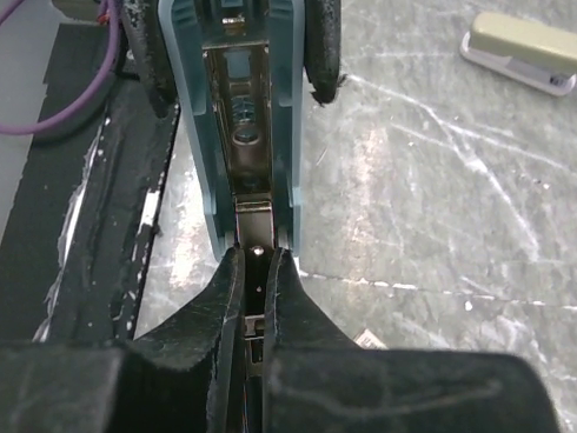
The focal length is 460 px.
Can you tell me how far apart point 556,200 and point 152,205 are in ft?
1.12

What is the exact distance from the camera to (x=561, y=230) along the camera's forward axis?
1.275ft

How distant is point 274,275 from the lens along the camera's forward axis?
119 millimetres

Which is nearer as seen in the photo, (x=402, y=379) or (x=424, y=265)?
(x=402, y=379)

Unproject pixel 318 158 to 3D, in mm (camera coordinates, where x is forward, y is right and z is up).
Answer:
(400, 26, 50)

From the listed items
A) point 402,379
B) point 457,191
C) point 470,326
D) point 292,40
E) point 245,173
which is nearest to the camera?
point 402,379

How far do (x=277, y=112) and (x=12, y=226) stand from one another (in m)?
0.34

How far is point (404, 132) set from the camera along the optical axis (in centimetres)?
40.9

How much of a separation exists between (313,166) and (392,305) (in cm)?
13.1

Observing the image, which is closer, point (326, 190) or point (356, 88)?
point (326, 190)

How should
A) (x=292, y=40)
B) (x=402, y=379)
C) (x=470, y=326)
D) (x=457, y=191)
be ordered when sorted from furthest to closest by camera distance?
(x=457, y=191) > (x=470, y=326) > (x=292, y=40) > (x=402, y=379)

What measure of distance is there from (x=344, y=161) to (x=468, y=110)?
12.5 centimetres

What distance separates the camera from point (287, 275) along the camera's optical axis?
0.392 ft

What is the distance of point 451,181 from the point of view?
39.7 cm

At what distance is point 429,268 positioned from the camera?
0.38m

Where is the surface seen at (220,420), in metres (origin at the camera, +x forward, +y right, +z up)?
(0.063, -0.009, -0.028)

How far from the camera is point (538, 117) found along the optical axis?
418 mm

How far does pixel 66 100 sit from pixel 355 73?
26.0 centimetres

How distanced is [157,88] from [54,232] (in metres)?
0.32

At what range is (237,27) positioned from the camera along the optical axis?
93 mm

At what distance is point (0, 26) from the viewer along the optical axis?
16.56 inches

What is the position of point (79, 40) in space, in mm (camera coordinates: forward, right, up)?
(417, -193, 163)

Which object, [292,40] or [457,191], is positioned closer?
[292,40]
